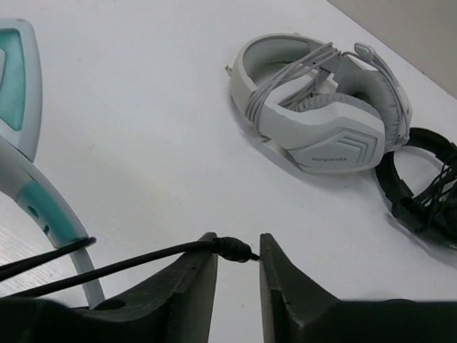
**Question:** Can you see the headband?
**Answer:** yes

